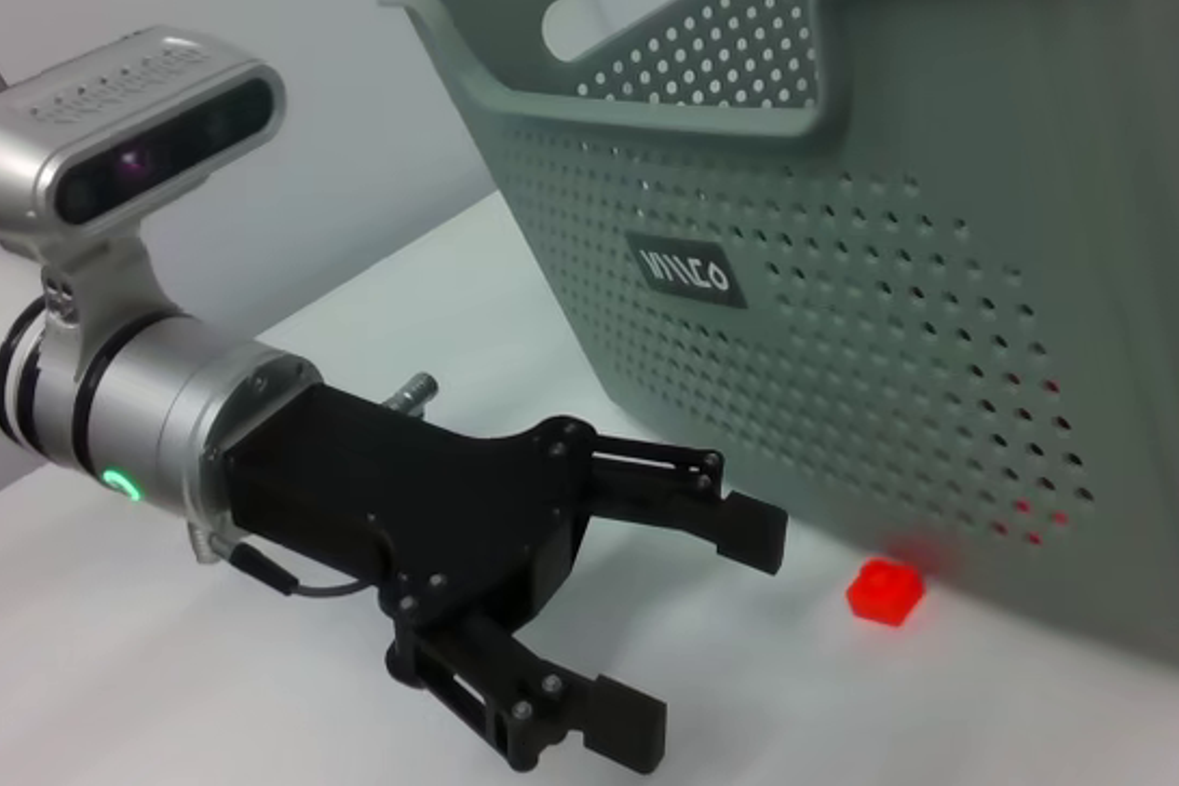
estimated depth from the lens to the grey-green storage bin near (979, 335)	30 centimetres.
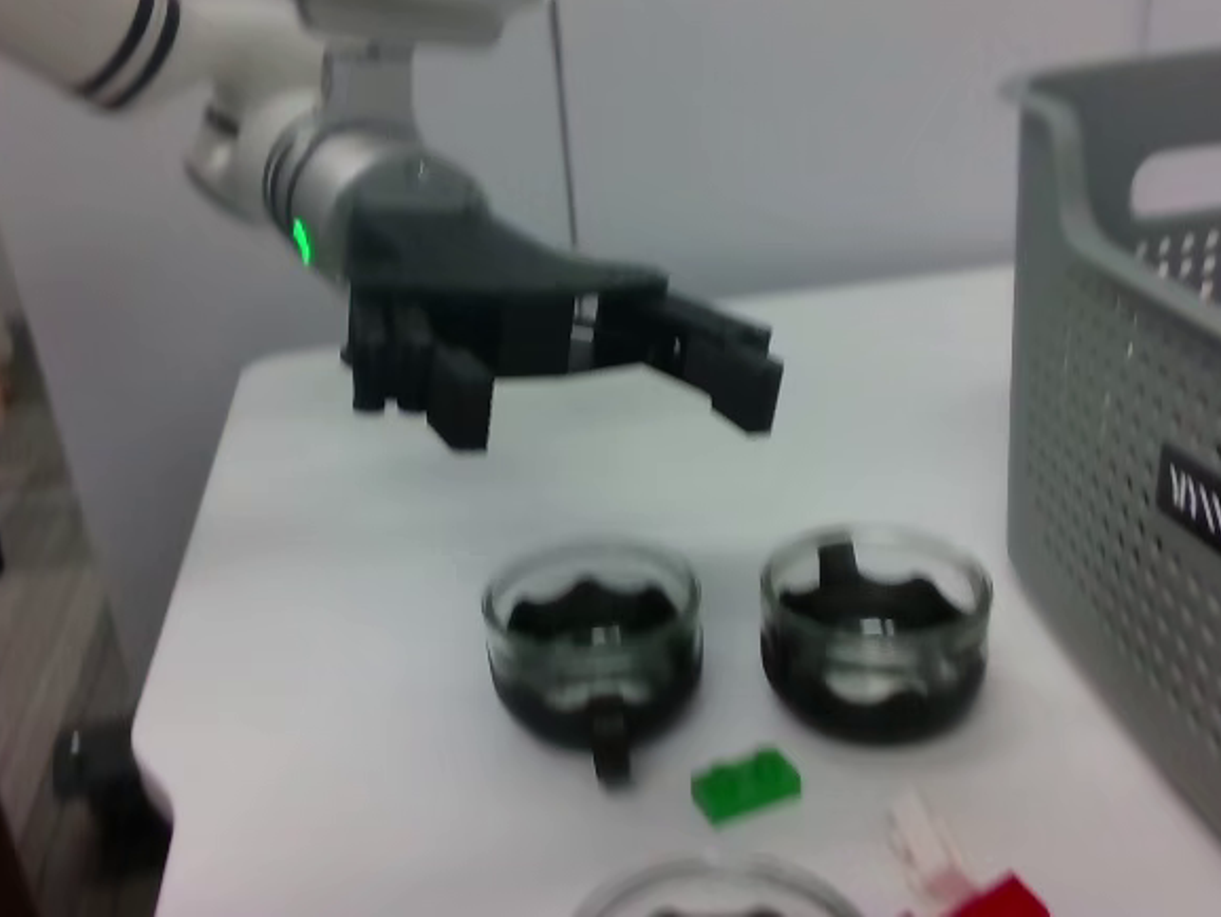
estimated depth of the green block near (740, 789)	40 centimetres.
